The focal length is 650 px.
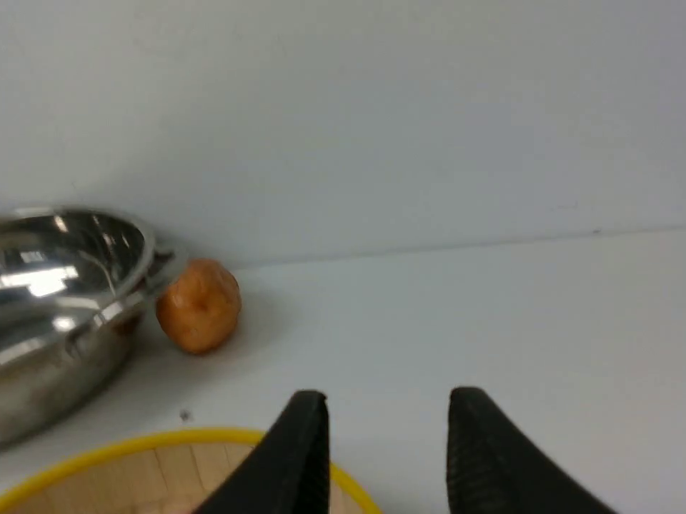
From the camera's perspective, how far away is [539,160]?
0.555 m

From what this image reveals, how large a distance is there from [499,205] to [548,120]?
8.4 cm

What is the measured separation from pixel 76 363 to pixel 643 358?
367 millimetres

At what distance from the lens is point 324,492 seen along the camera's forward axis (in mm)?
106

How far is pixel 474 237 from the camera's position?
59.5 cm

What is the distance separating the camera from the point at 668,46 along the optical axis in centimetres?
50.2

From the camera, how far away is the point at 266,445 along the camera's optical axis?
0.094 m

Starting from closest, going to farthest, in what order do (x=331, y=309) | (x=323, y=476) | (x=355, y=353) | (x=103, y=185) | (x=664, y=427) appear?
(x=323, y=476)
(x=664, y=427)
(x=355, y=353)
(x=331, y=309)
(x=103, y=185)

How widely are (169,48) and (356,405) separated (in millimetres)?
320

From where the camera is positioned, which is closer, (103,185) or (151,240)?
(151,240)

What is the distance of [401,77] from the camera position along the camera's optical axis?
52.6 centimetres

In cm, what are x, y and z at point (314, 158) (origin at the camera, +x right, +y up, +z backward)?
(-2.4, 8.6, -56.4)

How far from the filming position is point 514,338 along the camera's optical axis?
454 mm

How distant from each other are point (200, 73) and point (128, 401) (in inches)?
10.41

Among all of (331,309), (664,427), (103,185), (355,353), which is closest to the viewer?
(664,427)

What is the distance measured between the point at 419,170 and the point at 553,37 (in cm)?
14.8

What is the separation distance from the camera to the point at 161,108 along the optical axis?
1.802 ft

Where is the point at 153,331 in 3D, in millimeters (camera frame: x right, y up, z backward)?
(-152, -60, -524)

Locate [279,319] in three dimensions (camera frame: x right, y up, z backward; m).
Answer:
(-0.051, -0.050, -0.518)

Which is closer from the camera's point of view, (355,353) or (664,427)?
(664,427)

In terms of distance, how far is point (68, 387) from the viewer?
1.406 feet

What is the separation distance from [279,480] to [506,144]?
504 millimetres

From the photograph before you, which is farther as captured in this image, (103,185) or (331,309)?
(103,185)
